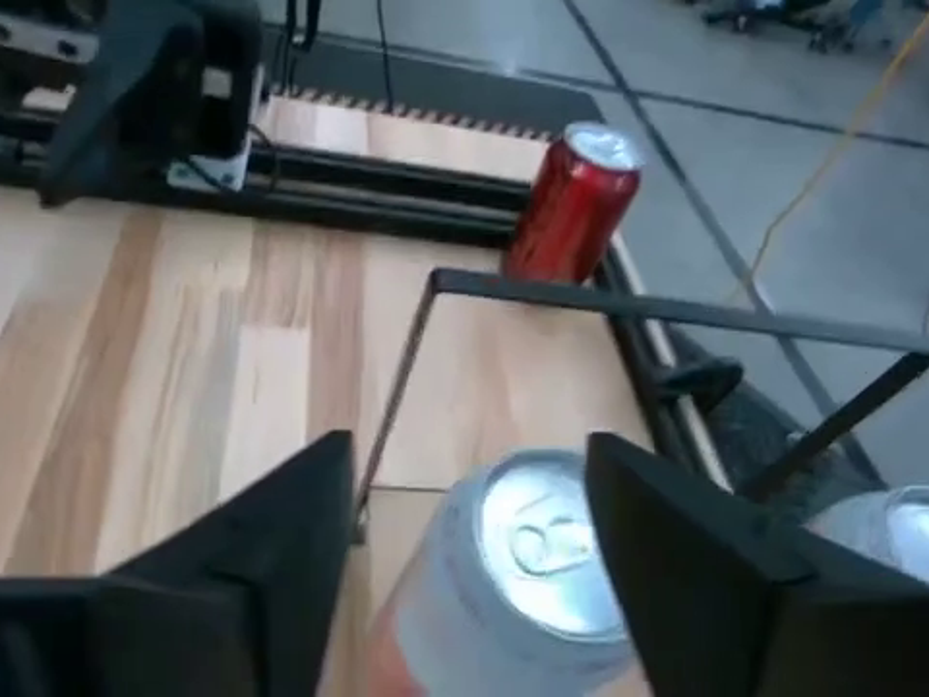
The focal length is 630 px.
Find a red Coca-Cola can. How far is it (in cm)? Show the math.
Location: (585, 186)
Edge pixels: (532, 190), (616, 225)
Size in the image = √((616 - 532)² + (225 - 190)²) = 91 px
Actual size ≈ 6.2 cm
Depth = focal length · actual size / size in the image = 630 · 6.2 / 91 = 42.9 cm
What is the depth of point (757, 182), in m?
2.64
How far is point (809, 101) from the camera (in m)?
3.38
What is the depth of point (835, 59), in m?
3.96
